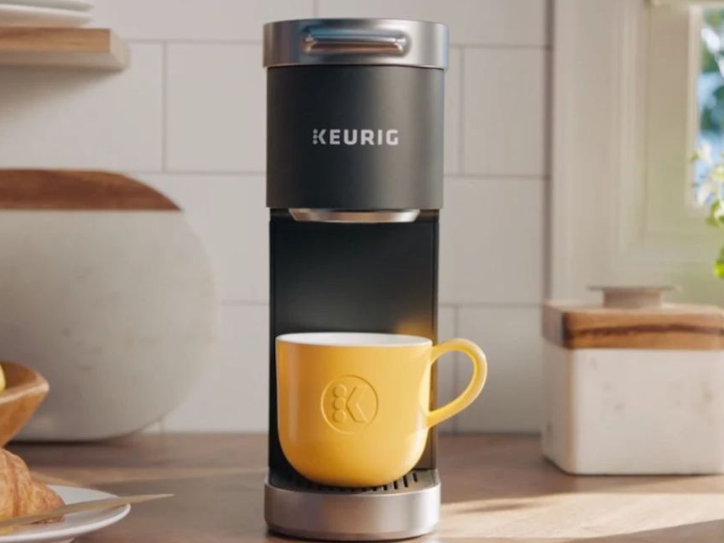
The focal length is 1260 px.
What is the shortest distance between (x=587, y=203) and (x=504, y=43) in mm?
181

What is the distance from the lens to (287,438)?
0.81 meters

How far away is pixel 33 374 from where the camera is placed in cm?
111

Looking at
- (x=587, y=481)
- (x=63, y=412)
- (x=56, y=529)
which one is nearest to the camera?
(x=56, y=529)

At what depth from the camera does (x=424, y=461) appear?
2.83 ft

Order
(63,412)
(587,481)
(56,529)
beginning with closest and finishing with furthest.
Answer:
(56,529) → (587,481) → (63,412)

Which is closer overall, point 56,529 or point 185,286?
point 56,529

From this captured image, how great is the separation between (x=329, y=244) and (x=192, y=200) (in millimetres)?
442

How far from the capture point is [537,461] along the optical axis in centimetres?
114

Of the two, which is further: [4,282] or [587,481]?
[4,282]

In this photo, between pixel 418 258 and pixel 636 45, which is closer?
pixel 418 258

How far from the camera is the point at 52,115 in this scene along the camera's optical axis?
1246mm

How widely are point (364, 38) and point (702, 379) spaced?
0.48m

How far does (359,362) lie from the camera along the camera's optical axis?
0.78m

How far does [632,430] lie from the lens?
1.07 meters

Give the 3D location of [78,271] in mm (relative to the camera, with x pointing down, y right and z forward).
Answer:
(0, -282, 1250)

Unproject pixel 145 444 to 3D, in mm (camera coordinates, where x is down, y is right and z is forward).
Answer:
(168, -210, 1218)

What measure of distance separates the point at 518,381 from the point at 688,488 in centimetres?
30

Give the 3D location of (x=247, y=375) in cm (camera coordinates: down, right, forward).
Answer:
(11, -12, 128)

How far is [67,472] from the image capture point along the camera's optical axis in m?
1.08

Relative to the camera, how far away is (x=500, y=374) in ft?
4.22

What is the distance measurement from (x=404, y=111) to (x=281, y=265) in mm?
140

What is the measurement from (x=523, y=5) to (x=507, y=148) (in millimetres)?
144
